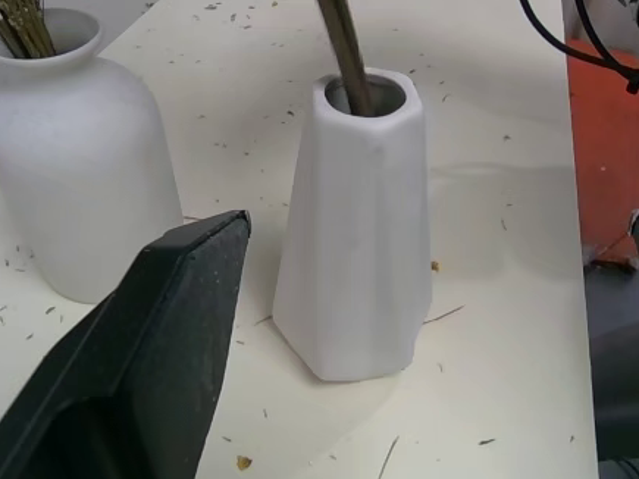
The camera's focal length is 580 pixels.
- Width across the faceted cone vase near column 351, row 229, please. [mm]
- Roughly 57 mm
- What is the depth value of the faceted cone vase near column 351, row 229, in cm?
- Roughly 21.5 cm
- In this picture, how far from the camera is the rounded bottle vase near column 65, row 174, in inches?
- Roughly 9.4 in
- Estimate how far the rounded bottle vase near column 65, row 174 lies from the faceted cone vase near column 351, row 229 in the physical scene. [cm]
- Roughly 12.4 cm
